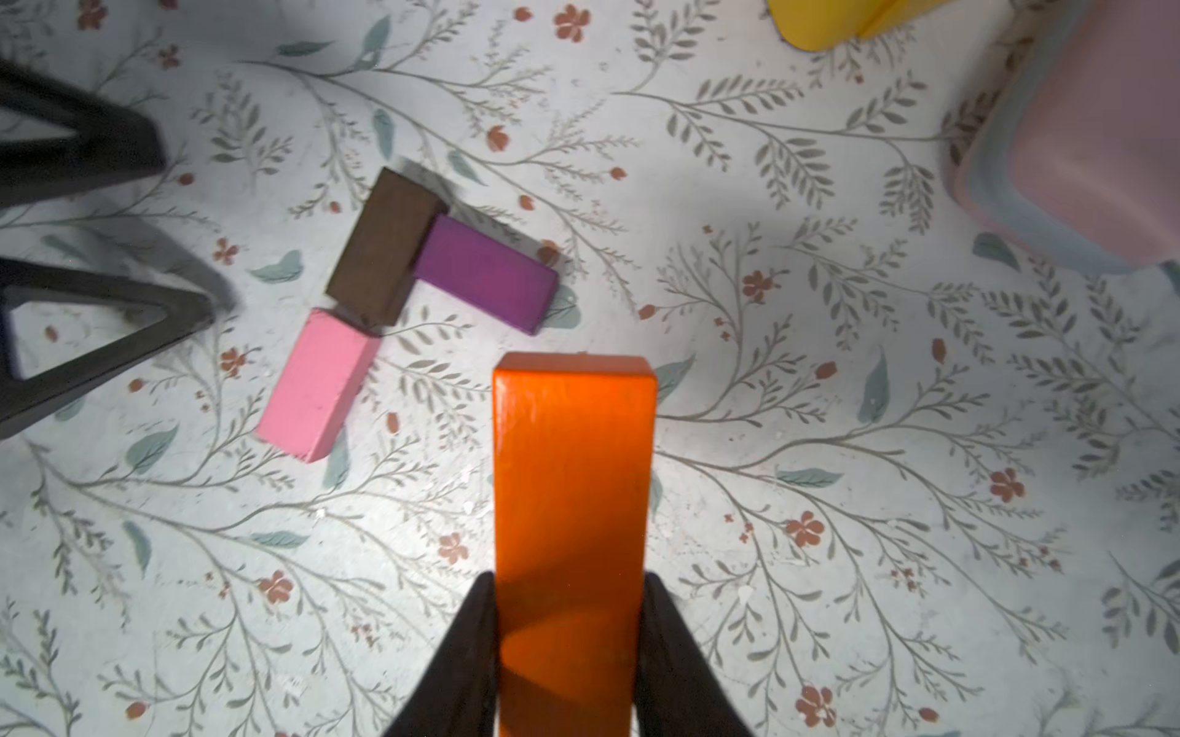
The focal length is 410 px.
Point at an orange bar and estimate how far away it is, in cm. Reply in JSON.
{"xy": [575, 405], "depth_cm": 7.4}
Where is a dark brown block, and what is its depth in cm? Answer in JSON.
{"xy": [370, 282], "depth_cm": 18.3}
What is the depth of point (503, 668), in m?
0.085
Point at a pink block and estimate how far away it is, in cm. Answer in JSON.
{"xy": [334, 351], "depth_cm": 18.3}
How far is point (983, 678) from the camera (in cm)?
18.7
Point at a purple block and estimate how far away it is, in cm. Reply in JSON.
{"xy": [473, 267], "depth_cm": 18.1}
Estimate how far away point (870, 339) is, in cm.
18.9
